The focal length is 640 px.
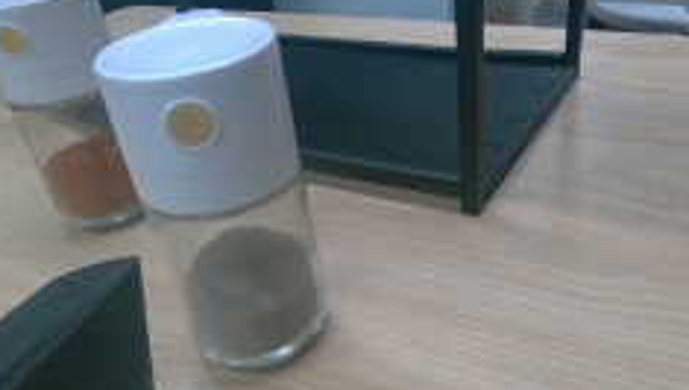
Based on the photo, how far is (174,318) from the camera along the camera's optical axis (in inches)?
13.31

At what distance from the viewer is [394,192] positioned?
422mm

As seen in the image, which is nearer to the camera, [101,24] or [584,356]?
[584,356]

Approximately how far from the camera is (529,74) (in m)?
0.528

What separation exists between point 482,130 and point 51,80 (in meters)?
0.239

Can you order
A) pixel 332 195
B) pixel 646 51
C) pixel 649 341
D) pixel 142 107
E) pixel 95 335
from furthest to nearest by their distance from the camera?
pixel 646 51 > pixel 332 195 > pixel 649 341 > pixel 142 107 > pixel 95 335

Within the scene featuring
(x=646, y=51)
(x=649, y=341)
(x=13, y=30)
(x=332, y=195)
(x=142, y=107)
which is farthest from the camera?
(x=646, y=51)

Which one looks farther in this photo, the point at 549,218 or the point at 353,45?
the point at 353,45

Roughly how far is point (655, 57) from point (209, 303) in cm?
47.8

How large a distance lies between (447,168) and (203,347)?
198mm

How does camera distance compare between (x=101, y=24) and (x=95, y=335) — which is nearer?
(x=95, y=335)

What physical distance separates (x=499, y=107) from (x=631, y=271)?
7.63 inches

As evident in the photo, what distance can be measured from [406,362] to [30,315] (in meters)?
0.232

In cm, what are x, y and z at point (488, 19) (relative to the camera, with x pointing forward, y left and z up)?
(217.2, -48.6, 58.9)

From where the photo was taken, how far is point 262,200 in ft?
0.822

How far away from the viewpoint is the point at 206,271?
26.4 centimetres

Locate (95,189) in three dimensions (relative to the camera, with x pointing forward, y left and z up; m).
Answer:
(0.401, 0.153, 0.003)

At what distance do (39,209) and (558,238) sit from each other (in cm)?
34.8

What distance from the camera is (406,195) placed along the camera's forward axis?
41.8cm

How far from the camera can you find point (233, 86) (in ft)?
0.747

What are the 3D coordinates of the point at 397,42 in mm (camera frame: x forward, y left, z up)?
(624, -52, 145)

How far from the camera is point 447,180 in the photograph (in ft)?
1.317

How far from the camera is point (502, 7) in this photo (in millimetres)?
2189
